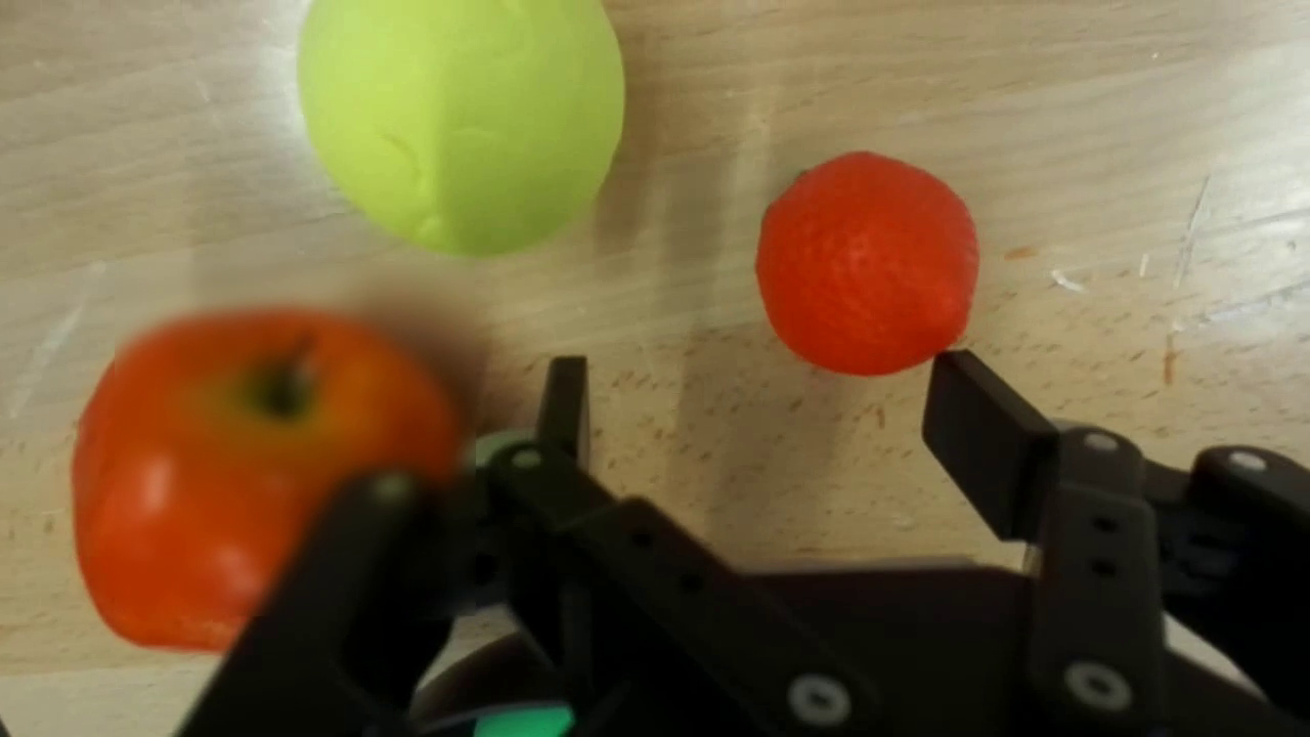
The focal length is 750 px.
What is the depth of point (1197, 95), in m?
0.156
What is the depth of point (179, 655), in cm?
23.7
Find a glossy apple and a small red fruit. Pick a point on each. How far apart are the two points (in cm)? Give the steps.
Glossy apple: pixel (257, 481), depth ≈ 13.9 cm
Small red fruit: pixel (869, 265), depth ≈ 13.4 cm
Offset across the image ≈ 11.9 cm
Depth offset = 13.9 − 13.4 = 0.5 cm
Straight-line distance = √(offset across the image² + depth offset²) = √(11.9² + 0.5²) = 11.9 cm
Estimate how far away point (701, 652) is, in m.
0.071
